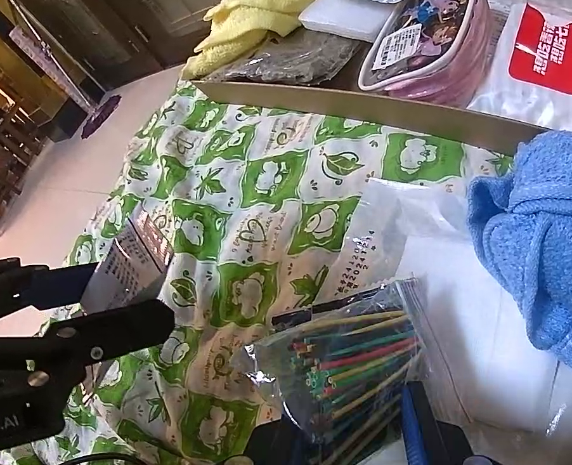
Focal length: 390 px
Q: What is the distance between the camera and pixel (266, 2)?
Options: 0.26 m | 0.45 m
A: 0.26 m
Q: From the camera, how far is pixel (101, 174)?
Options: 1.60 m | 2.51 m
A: 1.60 m
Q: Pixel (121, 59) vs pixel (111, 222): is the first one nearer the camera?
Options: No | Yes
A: No
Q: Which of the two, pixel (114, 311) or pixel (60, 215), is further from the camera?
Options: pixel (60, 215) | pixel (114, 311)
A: pixel (60, 215)
